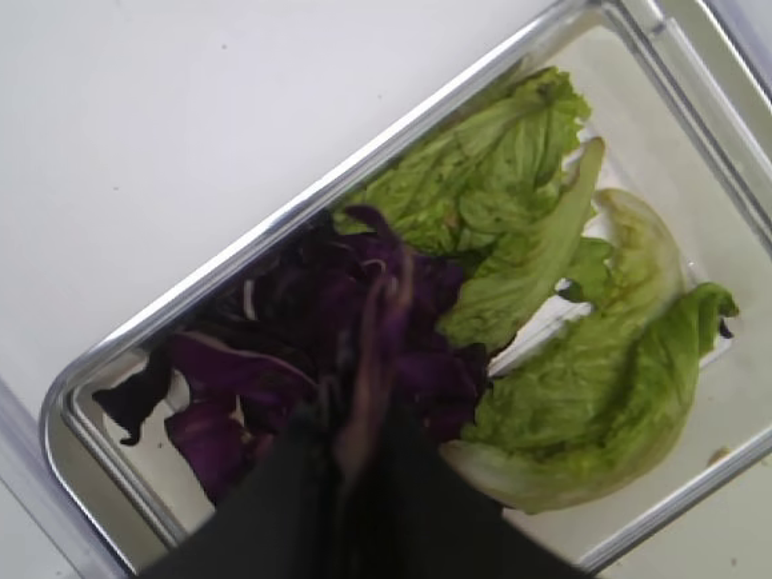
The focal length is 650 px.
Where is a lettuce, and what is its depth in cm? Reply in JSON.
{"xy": [587, 414], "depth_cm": 21.5}
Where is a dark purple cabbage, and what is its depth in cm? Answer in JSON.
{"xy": [323, 323], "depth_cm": 20.9}
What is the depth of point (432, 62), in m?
0.224
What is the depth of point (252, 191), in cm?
22.9
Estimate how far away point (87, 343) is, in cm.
23.5
